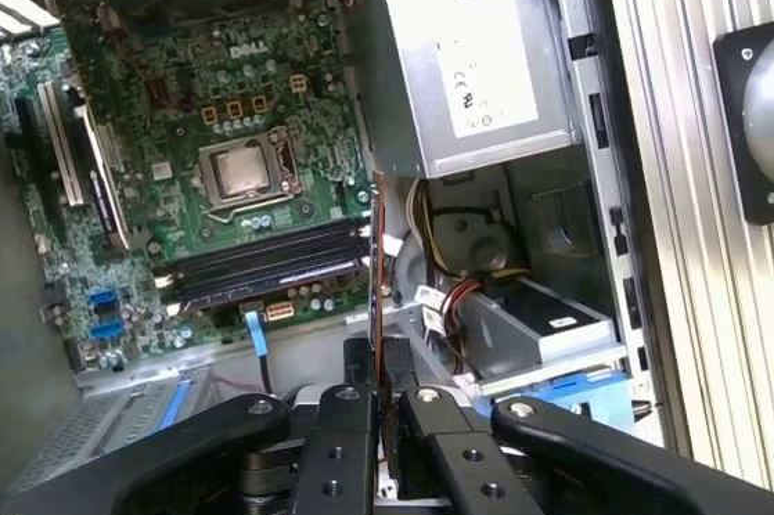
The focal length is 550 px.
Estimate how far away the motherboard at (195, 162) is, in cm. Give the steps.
Physical size ≈ 24.5 cm
Edge pixels: (25, 204), (357, 123)
Apparent size = √((357 - 25)² + (204 - 123)²) = 342 px
Depth = focal length · physical size / apparent size = 550 · 24.5 / 342 = 39.4 cm
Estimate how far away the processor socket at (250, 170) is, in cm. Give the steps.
Physical size ≈ 6.9 cm
Edge pixels: (202, 184), (294, 159)
Apparent size = √((294 - 202)² + (184 - 159)²) = 95 px
Depth = focal length · physical size / apparent size = 550 · 6.9 / 95 = 39.9 cm
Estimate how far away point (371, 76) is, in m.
0.343
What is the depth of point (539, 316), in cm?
30.6
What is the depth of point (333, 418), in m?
0.109
